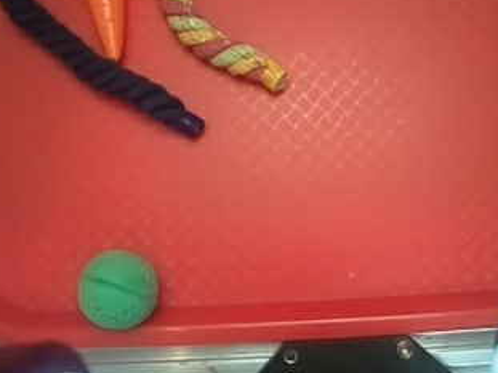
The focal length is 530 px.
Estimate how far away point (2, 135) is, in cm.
30.0
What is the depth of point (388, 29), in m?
0.307
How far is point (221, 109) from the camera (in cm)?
30.1
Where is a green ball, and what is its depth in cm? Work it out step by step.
Pixel: (117, 293)
Endpoints: (79, 290), (157, 290)
Span in the image = 157 - 79 = 78 px
Real span: about 4.0 cm
Distance from the camera = focal length * real span / span in the image = 530 * 4.0 / 78 = 27.2 cm
